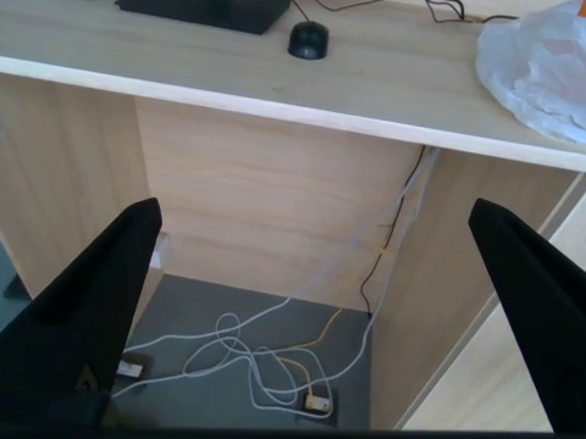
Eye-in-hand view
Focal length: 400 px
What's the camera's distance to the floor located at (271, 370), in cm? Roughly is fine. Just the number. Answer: 118
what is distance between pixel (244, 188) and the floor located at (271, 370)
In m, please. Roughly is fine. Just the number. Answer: 0.55
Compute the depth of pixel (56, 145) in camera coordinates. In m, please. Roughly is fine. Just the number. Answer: 0.71
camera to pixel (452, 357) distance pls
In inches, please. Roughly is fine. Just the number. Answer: 27
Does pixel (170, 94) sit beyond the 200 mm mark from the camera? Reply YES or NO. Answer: YES
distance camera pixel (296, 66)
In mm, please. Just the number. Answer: 484
